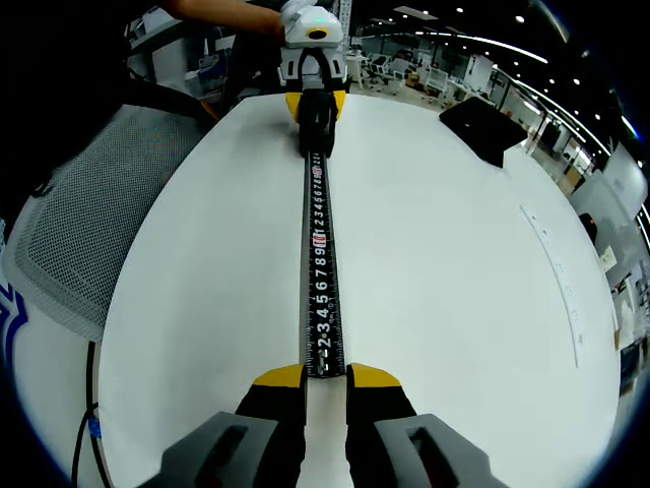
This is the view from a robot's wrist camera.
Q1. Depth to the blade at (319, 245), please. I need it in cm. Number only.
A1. 17.5

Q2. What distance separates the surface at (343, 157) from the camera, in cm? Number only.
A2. 26.7

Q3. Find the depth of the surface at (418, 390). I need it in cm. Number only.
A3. 12.7

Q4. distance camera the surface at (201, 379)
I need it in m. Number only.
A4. 0.119

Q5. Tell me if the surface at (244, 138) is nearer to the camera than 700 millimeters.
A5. Yes.

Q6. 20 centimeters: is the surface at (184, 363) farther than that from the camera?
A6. No.

